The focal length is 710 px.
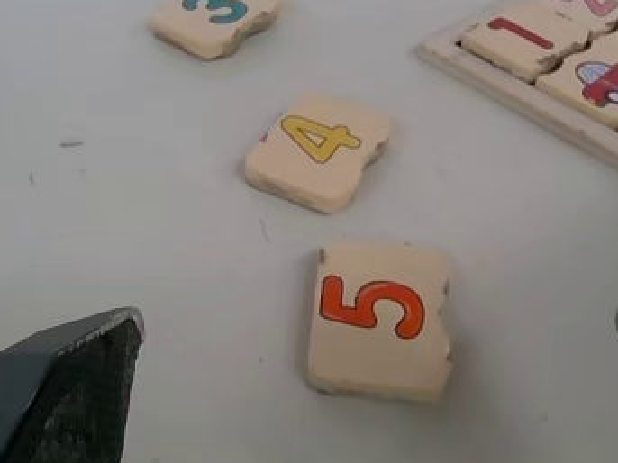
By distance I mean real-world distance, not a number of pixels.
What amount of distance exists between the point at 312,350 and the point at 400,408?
0.020 metres

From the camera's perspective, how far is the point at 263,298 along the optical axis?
149 millimetres

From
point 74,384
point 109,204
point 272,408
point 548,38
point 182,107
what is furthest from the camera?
point 548,38

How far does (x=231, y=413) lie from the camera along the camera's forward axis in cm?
13.0

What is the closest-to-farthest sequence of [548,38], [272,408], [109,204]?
[272,408]
[109,204]
[548,38]

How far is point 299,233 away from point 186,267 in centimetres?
2.7

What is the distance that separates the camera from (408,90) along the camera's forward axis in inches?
8.12

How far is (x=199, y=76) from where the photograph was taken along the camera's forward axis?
0.204m

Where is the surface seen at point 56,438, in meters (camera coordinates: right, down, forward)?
(-0.025, 0.021, 0.071)

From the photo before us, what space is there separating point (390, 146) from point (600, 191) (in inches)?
2.18

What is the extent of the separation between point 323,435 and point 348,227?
2.13 inches

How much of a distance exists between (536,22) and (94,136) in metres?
0.144

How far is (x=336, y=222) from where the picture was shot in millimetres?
166

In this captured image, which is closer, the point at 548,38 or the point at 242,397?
the point at 242,397

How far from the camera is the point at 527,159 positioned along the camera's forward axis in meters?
0.188

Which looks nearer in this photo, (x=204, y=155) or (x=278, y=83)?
(x=204, y=155)

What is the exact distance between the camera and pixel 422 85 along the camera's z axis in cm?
20.9

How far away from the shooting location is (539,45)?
0.718 ft

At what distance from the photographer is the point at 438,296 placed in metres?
0.145

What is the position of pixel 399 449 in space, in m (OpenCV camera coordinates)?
(0.016, 0.040, 0.127)

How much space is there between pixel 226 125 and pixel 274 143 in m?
0.019

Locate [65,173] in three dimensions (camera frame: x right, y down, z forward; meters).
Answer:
(-0.059, -0.014, 0.171)
